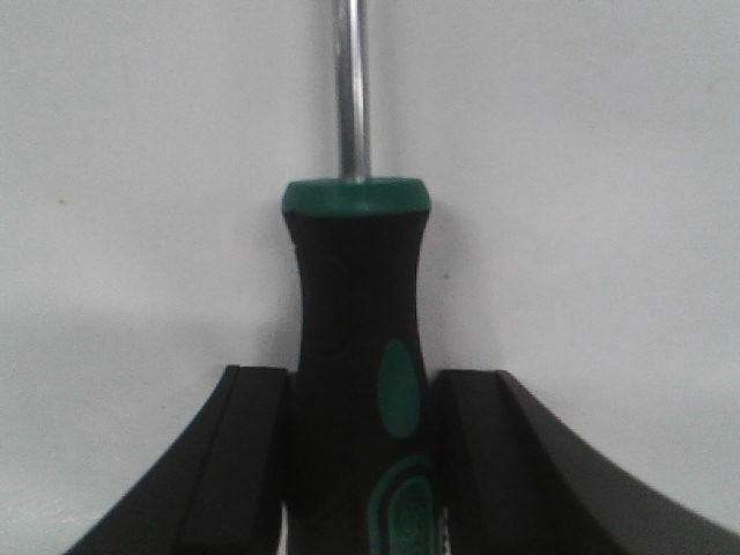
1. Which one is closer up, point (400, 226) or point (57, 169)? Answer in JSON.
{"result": "point (400, 226)"}
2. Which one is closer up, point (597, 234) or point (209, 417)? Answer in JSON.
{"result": "point (209, 417)"}
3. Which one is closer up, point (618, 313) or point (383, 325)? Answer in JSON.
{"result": "point (383, 325)"}
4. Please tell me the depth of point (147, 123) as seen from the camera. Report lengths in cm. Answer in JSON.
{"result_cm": 11.6}
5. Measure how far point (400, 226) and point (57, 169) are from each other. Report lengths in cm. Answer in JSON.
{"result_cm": 7.6}
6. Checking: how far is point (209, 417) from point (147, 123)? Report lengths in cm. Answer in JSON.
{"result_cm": 6.1}
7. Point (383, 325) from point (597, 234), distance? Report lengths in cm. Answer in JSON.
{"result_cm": 5.1}
